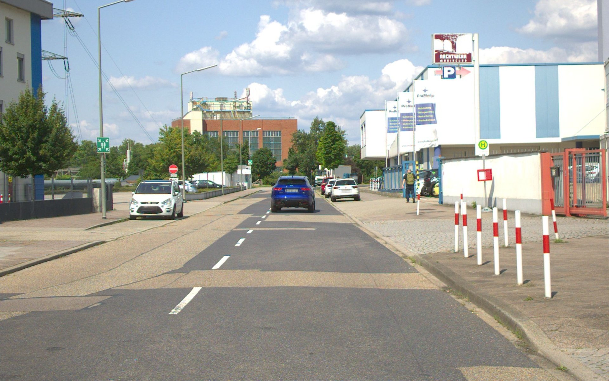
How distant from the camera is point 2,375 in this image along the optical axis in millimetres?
8996

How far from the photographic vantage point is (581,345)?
1000 cm

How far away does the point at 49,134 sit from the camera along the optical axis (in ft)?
163

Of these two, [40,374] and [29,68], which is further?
[29,68]

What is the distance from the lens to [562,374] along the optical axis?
9003 mm

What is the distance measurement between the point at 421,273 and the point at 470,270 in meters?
1.34

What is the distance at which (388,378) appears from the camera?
8.77 meters

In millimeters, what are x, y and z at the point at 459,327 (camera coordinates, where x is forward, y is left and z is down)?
(11783, -1698, 1517)

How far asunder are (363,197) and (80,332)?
59.1 m

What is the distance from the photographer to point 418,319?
12519 millimetres

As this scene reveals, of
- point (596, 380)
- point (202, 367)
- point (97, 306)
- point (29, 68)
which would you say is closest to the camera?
point (596, 380)

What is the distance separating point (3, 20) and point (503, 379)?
5610 cm

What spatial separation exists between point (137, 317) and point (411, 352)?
3.96m

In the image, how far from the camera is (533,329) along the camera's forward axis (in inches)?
427

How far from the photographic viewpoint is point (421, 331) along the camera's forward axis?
37.8ft

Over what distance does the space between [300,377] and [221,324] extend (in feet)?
11.0

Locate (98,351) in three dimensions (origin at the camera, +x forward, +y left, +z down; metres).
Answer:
(10.29, 1.93, 1.55)

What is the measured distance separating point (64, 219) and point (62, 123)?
747cm

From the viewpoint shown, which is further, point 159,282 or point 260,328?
point 159,282

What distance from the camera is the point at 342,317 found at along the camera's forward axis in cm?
1266

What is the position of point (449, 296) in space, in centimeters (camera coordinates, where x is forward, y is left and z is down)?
(1520, -206, 152)

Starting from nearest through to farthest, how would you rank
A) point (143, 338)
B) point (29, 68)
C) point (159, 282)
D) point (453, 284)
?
point (143, 338) → point (453, 284) → point (159, 282) → point (29, 68)

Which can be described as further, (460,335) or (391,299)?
(391,299)
